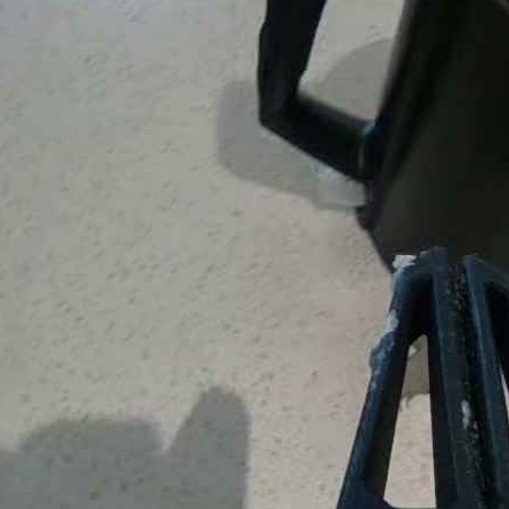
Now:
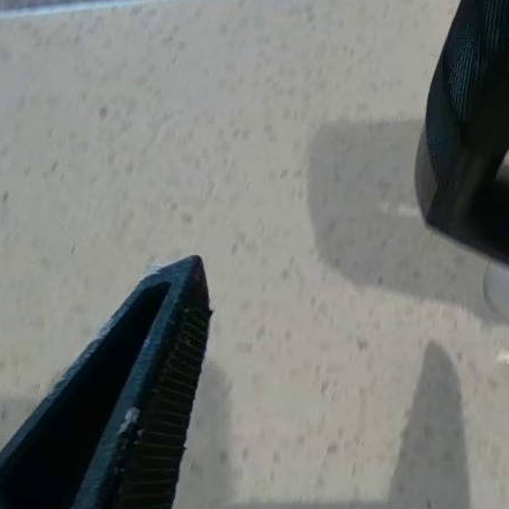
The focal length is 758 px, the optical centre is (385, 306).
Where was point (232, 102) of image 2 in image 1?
[173, 61]
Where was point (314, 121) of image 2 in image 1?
[226, 78]
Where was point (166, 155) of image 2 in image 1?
[126, 90]
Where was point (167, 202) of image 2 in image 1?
[124, 118]
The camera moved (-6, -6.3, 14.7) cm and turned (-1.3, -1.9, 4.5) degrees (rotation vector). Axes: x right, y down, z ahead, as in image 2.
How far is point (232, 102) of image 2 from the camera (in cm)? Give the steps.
Match in image 1: (173, 61)
Lens distortion: small
Corrected for the turn = (173, 61) rotated by (1.3, 1.9, -4.5) degrees = (179, 61)
Disparity in x = 179 − 232 = -53 px
Pixels from centre = 179 − 385 = -206 px
Depth = (focal length × move right − pixels from centre × move ahead) ÷ disparity = (758 × (-6) − (-206) × 14.7) ÷ (-53) = (-4548 − (-3028.2)) ÷ (-53) = -1519.8 ÷ (-53) = 28.7 cm
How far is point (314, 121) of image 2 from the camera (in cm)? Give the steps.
Match in image 1: (226, 78)
Lens distortion: small
Corrected for the turn = (226, 78) rotated by (1.3, 1.9, -4.5) degrees = (233, 73)
Disparity in x = 233 − 314 = -81 px
Pixels from centre = 233 − 385 = -152 px
Depth = (focal length × move right − pixels from centre × move ahead) ÷ disparity = (758 × (-6) − (-152) × 14.7) ÷ (-81) = (-4548 − (-2234.4)) ÷ (-81) = -2313.6 ÷ (-81) = 28.6 cm
